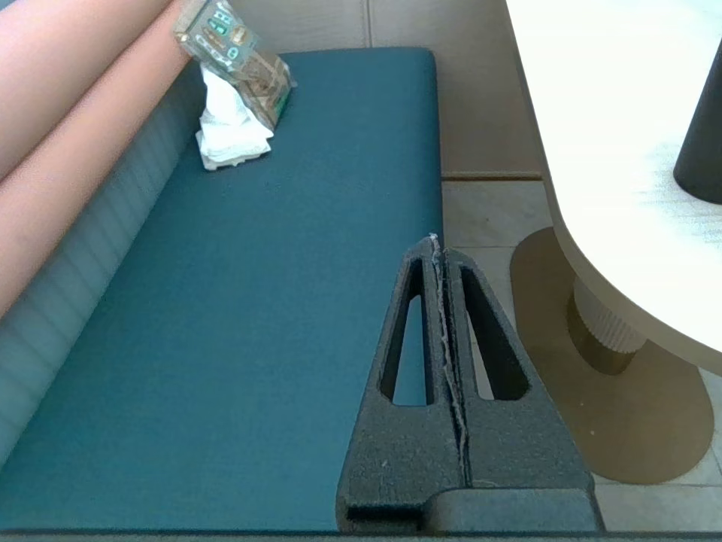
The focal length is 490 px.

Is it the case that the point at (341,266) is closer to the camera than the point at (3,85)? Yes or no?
no
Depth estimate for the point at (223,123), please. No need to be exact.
962 millimetres
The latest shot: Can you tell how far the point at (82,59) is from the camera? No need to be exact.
685 millimetres
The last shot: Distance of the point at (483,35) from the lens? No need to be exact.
1316 millimetres
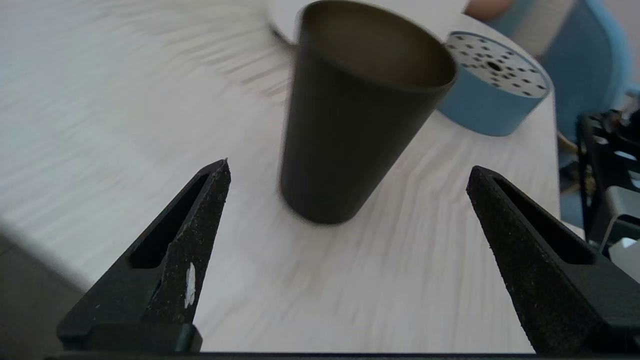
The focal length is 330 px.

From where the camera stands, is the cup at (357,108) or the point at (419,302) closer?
the cup at (357,108)
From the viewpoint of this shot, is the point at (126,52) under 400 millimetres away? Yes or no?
yes
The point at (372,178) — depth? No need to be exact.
197 millimetres
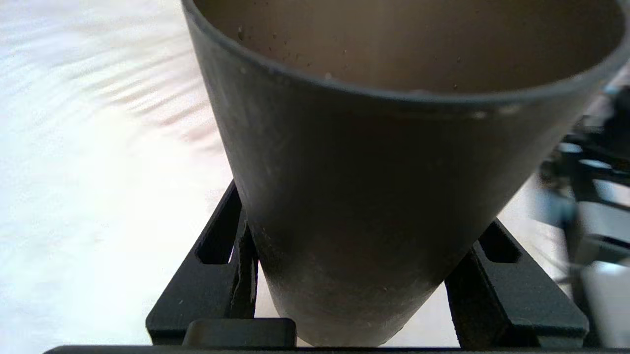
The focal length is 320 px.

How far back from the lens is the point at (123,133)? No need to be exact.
232 millimetres
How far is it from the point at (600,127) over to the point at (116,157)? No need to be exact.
615 millimetres
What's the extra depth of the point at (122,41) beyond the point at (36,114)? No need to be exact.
81 millimetres
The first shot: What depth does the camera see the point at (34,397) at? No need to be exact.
644 millimetres
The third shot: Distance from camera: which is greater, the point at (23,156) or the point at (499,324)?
the point at (23,156)
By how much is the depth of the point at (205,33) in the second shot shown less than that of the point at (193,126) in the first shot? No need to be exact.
715 millimetres
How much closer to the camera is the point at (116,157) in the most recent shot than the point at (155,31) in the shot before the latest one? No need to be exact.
109 millimetres
